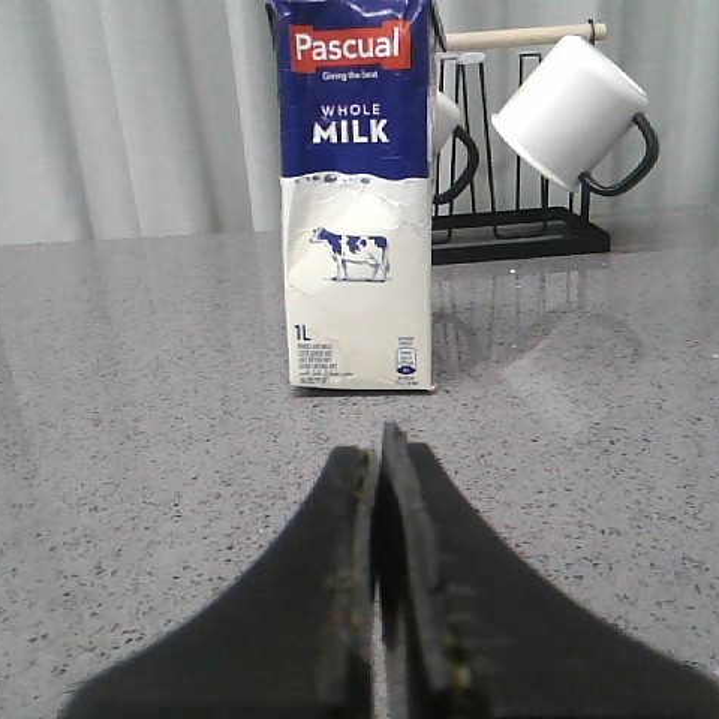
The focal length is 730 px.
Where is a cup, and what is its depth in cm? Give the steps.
Pixel: (575, 105)
Edge pixels: (529, 77), (643, 176)
Apparent size = √((643 − 529)² + (176 − 77)²) = 151 px
Real size ≈ 11.7 cm
Distance from the camera = focal length × real size ÷ apparent size = 730 × 11.7 ÷ 151 = 56.6 cm
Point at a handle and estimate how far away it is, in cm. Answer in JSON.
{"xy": [652, 149], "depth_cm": 56.0}
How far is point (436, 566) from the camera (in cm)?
7.9
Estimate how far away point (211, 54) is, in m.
0.741
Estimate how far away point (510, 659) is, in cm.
6.2
